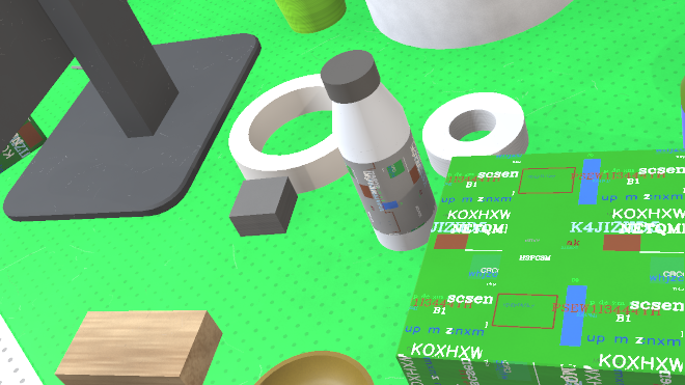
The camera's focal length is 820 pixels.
Depth reading at the monitor near [17, 44]? About 575 millimeters.
Order the bottle near [379, 152] and the block near [264, 207] by distance to the camera: which is closest? The bottle.
camera to pixel [200, 349] distance pls About 481 millimeters.
How far into the scene is pixel [6, 111], counting from the camera? About 564 millimeters.
For this image, determine the depth of pixel [477, 304]. About 386 millimeters.
